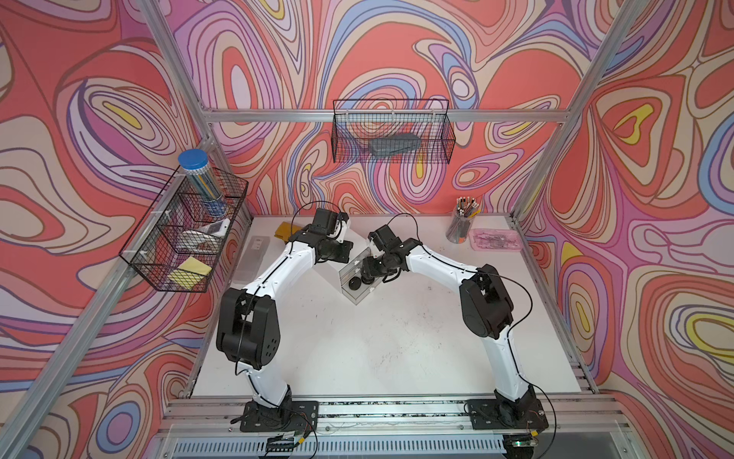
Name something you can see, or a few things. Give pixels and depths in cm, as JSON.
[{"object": "dark object in back basket", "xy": [403, 141], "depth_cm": 89.2}, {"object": "blue lid pencil jar", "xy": [195, 163], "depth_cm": 71.1}, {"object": "clear plastic box", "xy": [258, 245], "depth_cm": 109.0}, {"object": "white item in left basket", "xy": [219, 228], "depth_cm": 74.1}, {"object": "pink transparent pencil case", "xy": [481, 240], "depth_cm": 113.3}, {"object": "yellow sticky notes", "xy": [191, 272], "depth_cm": 63.9}]
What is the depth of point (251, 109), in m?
0.905
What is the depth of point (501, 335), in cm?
58.7
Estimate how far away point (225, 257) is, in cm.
107.7
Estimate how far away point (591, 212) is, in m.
0.843
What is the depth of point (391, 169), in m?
1.102
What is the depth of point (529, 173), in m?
1.113
